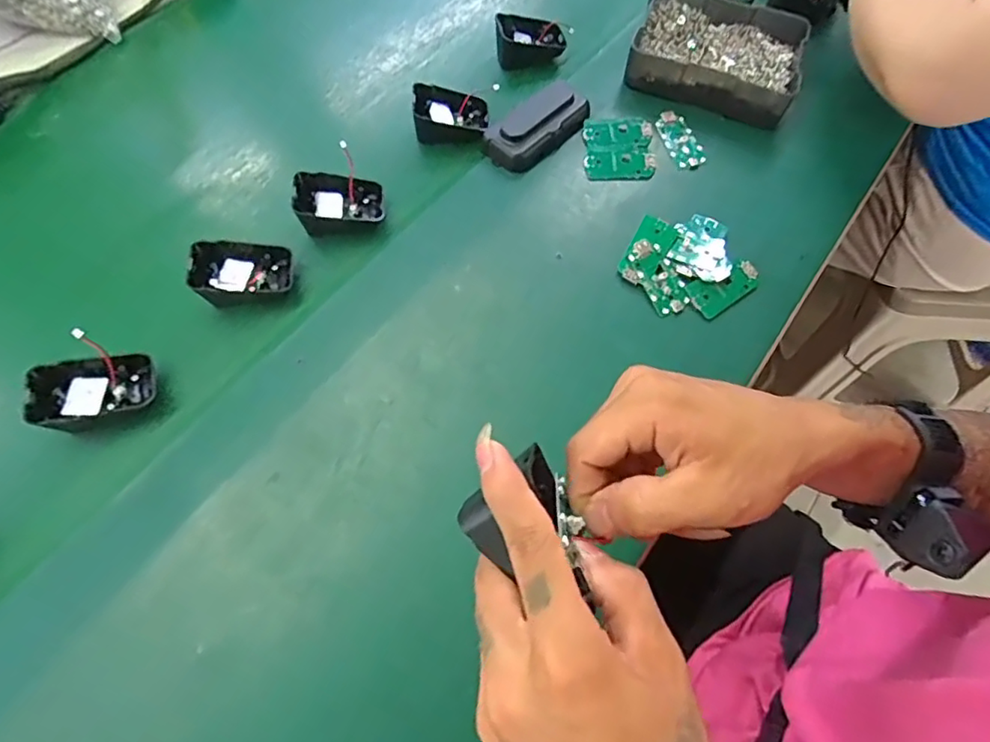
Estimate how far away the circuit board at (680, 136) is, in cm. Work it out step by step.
Edge pixels: (660, 113), (696, 169)
True span ~ 6.2 cm
Span in the image = sqrt((696 - 660)**2 + (169 - 113)**2) = 67 px
Focal length ~ 590 px
Depth = focal length * true span / span in the image = 590 * 6.2 / 67 = 54.6 cm
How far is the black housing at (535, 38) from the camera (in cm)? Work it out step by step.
Edge pixels: (496, 42), (566, 42)
True span ~ 7.1 cm
Span in the image = 566 - 496 = 70 px
Depth = focal length * true span / span in the image = 590 * 7.1 / 70 = 59.8 cm
